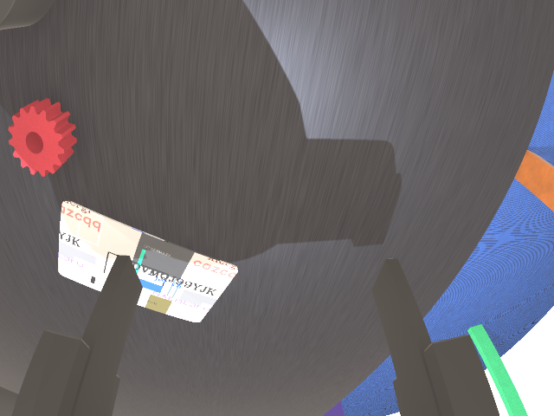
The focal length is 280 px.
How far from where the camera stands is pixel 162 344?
165 mm

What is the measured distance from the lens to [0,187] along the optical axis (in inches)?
3.36

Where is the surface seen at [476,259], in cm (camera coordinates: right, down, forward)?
(107.5, 27.4, 124.4)

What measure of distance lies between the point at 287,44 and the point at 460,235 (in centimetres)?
13.7

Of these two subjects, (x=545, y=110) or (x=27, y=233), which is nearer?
(x=27, y=233)

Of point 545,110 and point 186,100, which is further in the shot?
point 545,110

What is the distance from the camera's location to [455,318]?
1628 millimetres

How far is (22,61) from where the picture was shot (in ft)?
0.20

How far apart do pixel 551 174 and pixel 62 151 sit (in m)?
1.32

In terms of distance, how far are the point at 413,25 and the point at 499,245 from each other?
5.497ft

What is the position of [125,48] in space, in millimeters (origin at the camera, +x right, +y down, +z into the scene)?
(-47, -50, 70)

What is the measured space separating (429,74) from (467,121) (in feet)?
0.10

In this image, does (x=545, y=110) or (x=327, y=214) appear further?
(x=545, y=110)

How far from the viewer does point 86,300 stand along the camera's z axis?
13.3 centimetres

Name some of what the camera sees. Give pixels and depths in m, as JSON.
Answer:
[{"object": "card", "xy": [153, 257], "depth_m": 0.118}, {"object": "gear", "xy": [50, 133], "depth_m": 0.071}]

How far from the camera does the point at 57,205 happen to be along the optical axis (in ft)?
0.32

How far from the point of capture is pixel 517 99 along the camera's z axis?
0.309 feet

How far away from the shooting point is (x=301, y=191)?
0.11 metres
